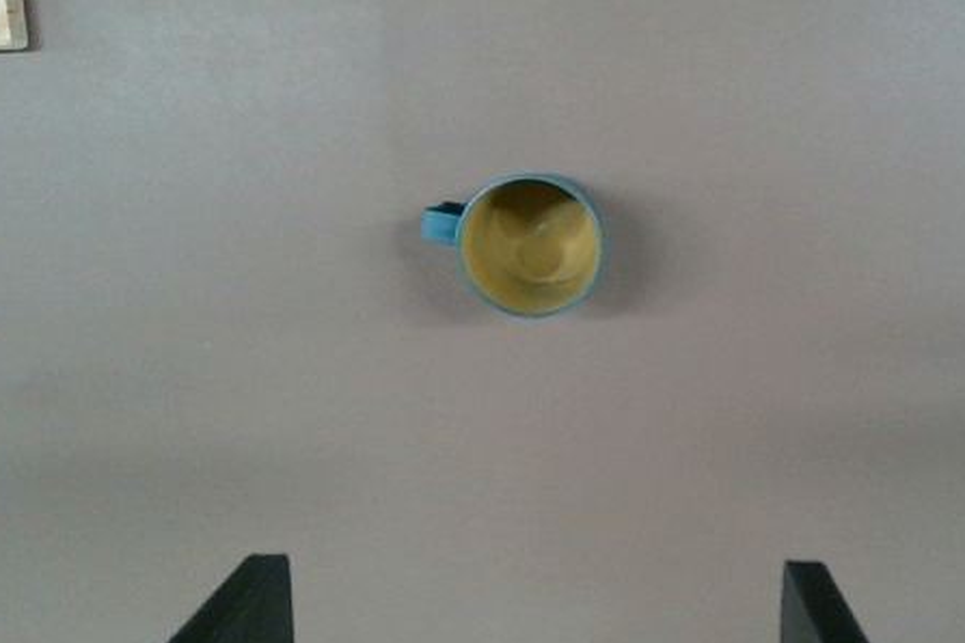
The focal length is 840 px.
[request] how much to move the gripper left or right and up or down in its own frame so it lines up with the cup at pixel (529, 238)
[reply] left 0.032 m; up 0.038 m
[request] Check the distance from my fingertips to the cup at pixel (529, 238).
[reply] around 0.410 m
